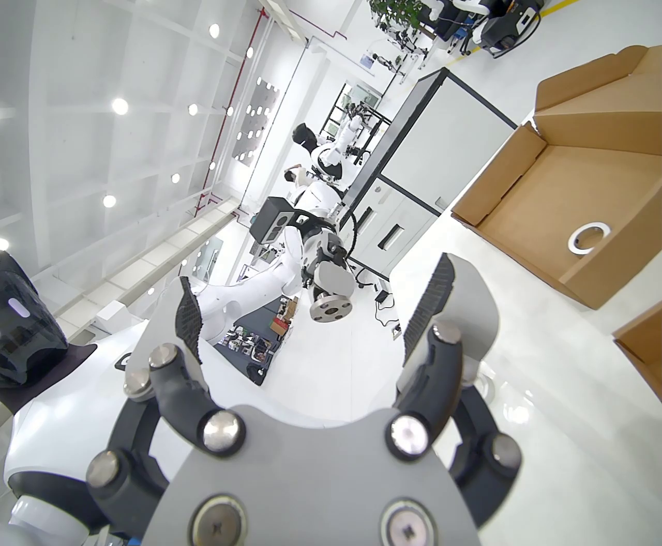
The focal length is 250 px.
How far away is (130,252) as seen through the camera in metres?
5.167

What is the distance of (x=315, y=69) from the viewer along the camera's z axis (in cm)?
530.7

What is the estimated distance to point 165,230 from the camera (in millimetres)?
5857

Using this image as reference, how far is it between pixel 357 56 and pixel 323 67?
773mm

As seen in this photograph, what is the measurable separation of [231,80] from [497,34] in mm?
5239

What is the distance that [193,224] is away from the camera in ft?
20.245

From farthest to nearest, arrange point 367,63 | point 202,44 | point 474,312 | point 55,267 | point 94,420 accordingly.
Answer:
point 367,63, point 202,44, point 55,267, point 94,420, point 474,312

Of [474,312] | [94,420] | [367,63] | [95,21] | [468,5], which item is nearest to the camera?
[474,312]

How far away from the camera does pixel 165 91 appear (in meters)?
4.037

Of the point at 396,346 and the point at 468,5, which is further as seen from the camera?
the point at 468,5

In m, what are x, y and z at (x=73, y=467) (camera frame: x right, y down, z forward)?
(-0.269, 0.225, 0.252)

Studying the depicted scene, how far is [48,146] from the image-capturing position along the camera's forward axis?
285.1 cm

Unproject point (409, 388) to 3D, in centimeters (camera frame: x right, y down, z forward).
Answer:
(2.7, 3.5, 7.0)

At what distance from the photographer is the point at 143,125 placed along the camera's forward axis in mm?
3999

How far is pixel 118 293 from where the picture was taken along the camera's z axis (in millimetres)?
4719

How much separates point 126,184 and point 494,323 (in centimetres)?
561.7

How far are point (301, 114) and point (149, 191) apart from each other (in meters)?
3.684

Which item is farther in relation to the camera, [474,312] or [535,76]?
[535,76]

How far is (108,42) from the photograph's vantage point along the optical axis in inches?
111.75

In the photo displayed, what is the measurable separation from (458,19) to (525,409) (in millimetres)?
4016

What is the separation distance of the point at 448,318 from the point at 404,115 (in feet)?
3.323

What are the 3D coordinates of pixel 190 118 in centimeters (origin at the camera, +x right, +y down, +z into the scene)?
(-251.0, -290.2, 486.7)

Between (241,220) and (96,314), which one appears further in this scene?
(241,220)
